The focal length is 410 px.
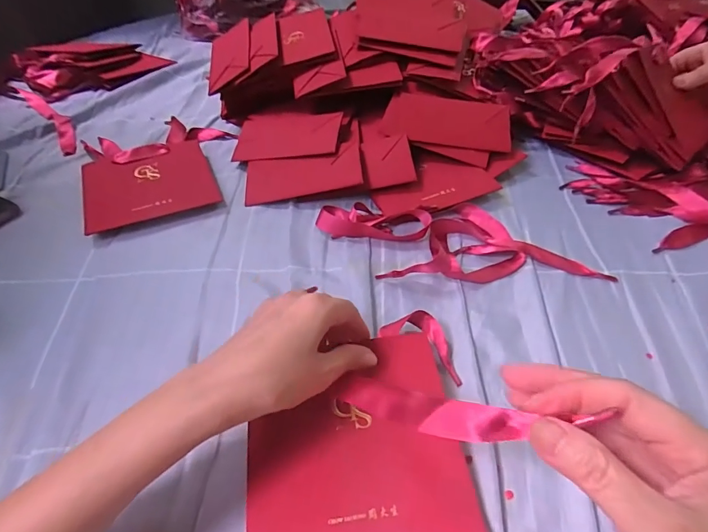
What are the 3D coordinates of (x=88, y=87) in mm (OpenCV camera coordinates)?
(-438, -293, 680)

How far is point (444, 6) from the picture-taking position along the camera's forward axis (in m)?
0.582

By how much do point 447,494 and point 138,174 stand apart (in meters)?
0.463

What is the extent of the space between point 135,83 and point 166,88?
0.053 meters

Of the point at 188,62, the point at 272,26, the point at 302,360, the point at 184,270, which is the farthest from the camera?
the point at 188,62

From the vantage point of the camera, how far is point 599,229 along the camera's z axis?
0.451 meters

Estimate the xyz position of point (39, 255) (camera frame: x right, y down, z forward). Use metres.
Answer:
(-0.346, -0.011, 0.454)

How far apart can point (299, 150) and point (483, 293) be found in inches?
10.87

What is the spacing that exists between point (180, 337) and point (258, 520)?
164 mm

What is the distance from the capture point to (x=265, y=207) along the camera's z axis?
478 mm

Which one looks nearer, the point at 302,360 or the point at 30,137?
the point at 302,360

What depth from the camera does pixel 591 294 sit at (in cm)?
38.9

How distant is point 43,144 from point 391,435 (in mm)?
598

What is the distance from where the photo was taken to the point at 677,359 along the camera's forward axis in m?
0.340

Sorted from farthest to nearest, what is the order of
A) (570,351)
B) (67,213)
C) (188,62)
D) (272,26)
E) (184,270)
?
(188,62) > (272,26) > (67,213) > (184,270) > (570,351)

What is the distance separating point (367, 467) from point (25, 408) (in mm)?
253

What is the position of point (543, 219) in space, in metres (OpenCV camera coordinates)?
(0.213, -0.052, 0.464)

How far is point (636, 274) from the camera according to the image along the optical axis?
0.404 metres

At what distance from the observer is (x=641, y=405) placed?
0.174 m

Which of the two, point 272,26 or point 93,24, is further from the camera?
point 93,24

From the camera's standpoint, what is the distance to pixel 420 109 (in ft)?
1.696

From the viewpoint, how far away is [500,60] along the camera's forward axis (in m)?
0.551

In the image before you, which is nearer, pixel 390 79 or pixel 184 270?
pixel 184 270
